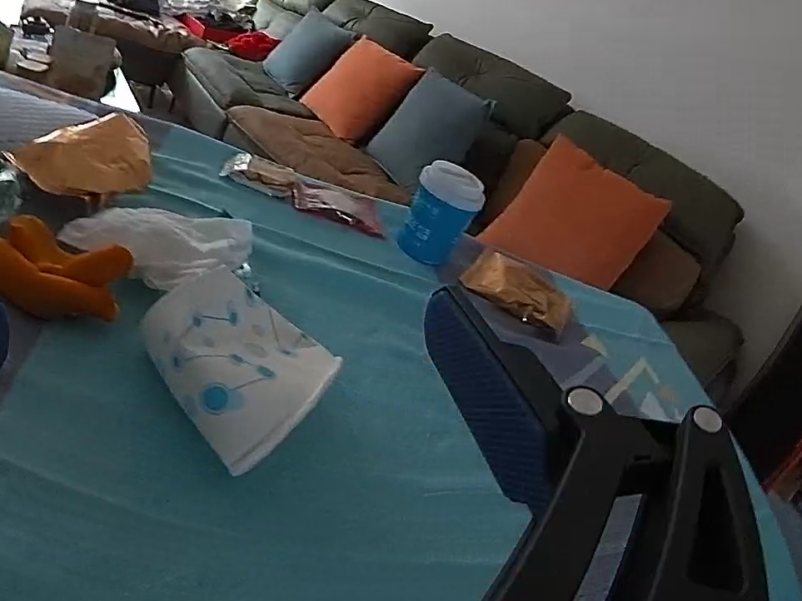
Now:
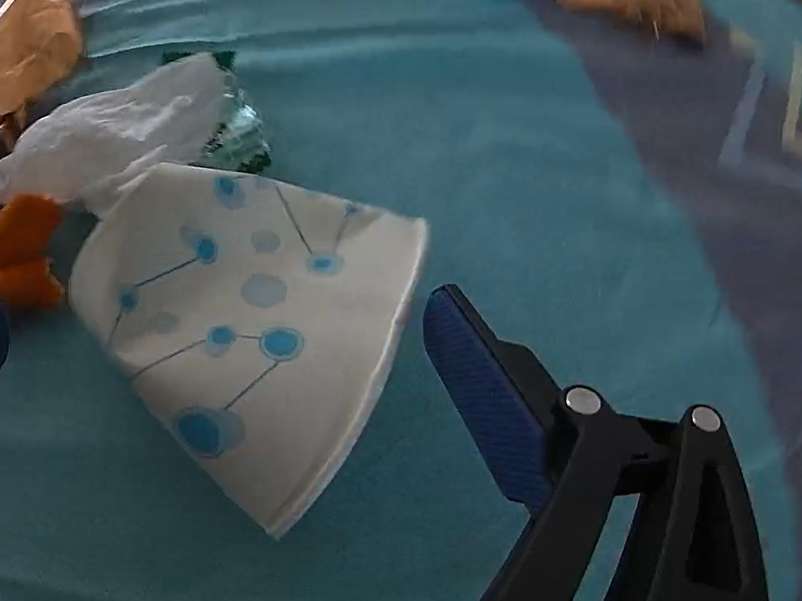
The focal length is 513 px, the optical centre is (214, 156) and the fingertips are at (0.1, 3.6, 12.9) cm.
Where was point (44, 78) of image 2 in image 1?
[126, 184]
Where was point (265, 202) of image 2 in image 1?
[262, 312]
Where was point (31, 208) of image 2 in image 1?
[121, 257]
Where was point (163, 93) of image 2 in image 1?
[216, 233]
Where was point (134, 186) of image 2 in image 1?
[201, 272]
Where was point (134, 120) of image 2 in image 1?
[195, 239]
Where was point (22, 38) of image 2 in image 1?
[117, 148]
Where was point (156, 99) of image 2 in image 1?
[210, 234]
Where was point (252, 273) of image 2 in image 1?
[250, 341]
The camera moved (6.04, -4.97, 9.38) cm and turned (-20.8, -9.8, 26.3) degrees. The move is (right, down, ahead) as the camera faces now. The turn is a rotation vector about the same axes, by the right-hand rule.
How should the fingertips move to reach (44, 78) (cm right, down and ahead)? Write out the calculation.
In image 1: (126, 184)
Lens distortion: small
With the camera's turn undone = (126, 184) rotated by (20.8, 9.8, -26.3) degrees = (190, 17)
Shift in x = 190 − 44 = 146 px
Pixels from centre = 190 − 214 = -24 px
Depth = (focal length × move right − pixels from centre × move ahead) / shift = (513 × 6.04 − (-24) × 9.38) / 146 = (3098.52 − (-225.12)) / 146 = 3323.64 / 146 = 22.8 cm
Right of the camera ≈ -7.9 cm
Down from the camera ≈ -3.6 cm
Offset = (right, down, depth) − fingertips = (-7.9, -3.6, 22.8) − (0.1, 3.6, 12.9) = (-8.0, -7.2, 9.9) cm
If I closed now, would that point be between the fingertips? no
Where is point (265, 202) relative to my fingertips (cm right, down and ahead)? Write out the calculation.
In image 1: (262, 312)
Lens distortion: small
With the camera's turn undone = (262, 312) rotated by (20.8, 9.8, -26.3) degrees = (371, 72)
Shift in y = 72 − 202 = -130 px
Pixels from centre = 72 − 156 = -84 px
Depth = (focal length × move down − pixels from centre × move ahead) / shift = (513 × (-4.97) − (-84) × 9.38) / (-130) = (-2549.61 − (-787.92)) / (-130) = -1761.69 / (-130) = 13.6 cm
Right of the camera = (x − centre x) × depth / focal length = (265 − 214) × 13.6 / 513 = 1.4 cm
Down from the camera = (y − centre y) × depth / focal length = (202 − 156) × 13.6 / 513 = 1.2 cm
Offset = (right, down, depth) − fingertips = (1.4, 1.2, 13.6) − (0.1, 3.6, 12.9) = (1.3, -2.4, 0.7) cm
If I closed now, would that point be between the fingertips? no
